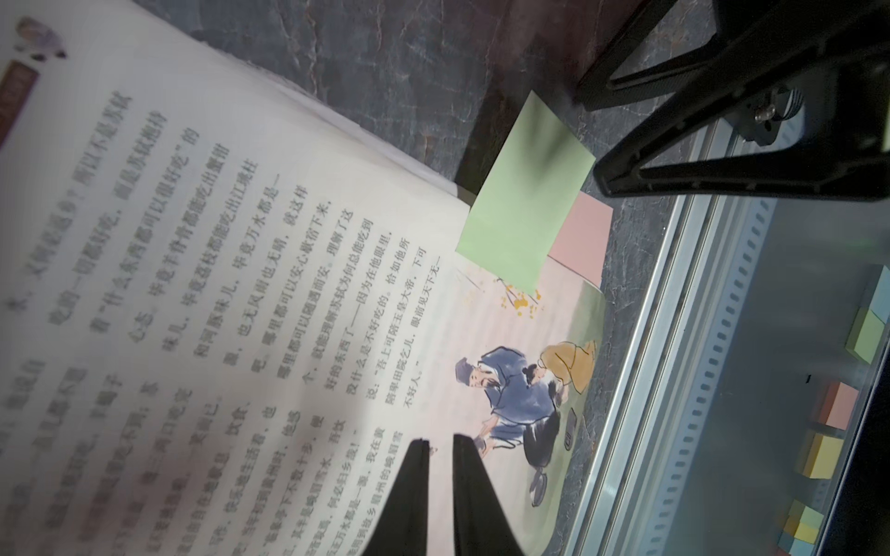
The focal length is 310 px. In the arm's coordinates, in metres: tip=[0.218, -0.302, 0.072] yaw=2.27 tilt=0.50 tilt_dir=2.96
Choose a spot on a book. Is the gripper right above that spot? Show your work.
Book: pixel (255, 325)
Going straight down, the gripper lands at: (402, 383)
Error right in the image ~ -0.053 m
Error up in the image ~ 0.032 m
Image right, in the arm's axes = (cos(yaw), sin(yaw)) = (cos(2.27), sin(2.27)) = (-0.644, 0.765)
Image up, in the arm's axes = (-sin(yaw), cos(yaw)) = (-0.765, -0.644)
Move = error right * image right + error up * image up = -0.053 * (-0.644, 0.765) + 0.032 * (-0.765, -0.644) = (0.010, -0.061) m
New position = tip + move = (0.218, -0.302) + (0.010, -0.061) = (0.228, -0.363) m
Distance to move = sqrt(0.010**2 + (-0.061)**2) = 0.062 m
Lined up (within 0.02 m)? 0.062 >= 0.02, so no
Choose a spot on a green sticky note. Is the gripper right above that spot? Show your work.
Green sticky note: pixel (542, 167)
Going straight down, the gripper lands at: (402, 383)
Error right in the image ~ 0.080 m
Error up in the image ~ 0.091 m
Image right, in the arm's axes = (cos(yaw), sin(yaw)) = (cos(2.27), sin(2.27)) = (-0.644, 0.765)
Image up, in the arm's axes = (-sin(yaw), cos(yaw)) = (-0.765, -0.644)
Move = error right * image right + error up * image up = 0.080 * (-0.644, 0.765) + 0.091 * (-0.765, -0.644) = (-0.121, 0.003) m
New position = tip + move = (0.218, -0.302) + (-0.121, 0.003) = (0.097, -0.299) m
Distance to move = sqrt((-0.121)**2 + 0.003**2) = 0.121 m
Lined up (within 0.02 m)? 0.121 >= 0.02, so no
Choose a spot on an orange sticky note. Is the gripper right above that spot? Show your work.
Orange sticky note: pixel (582, 238)
Going straight down, the gripper lands at: (402, 383)
Error right in the image ~ 0.120 m
Error up in the image ~ 0.054 m
Image right, in the arm's axes = (cos(yaw), sin(yaw)) = (cos(2.27), sin(2.27)) = (-0.644, 0.765)
Image up, in the arm's axes = (-sin(yaw), cos(yaw)) = (-0.765, -0.644)
Move = error right * image right + error up * image up = 0.120 * (-0.644, 0.765) + 0.054 * (-0.765, -0.644) = (-0.119, 0.057) m
New position = tip + move = (0.218, -0.302) + (-0.119, 0.057) = (0.099, -0.245) m
Distance to move = sqrt((-0.119)**2 + 0.057**2) = 0.132 m
Lined up (within 0.02 m)? 0.132 >= 0.02, so no
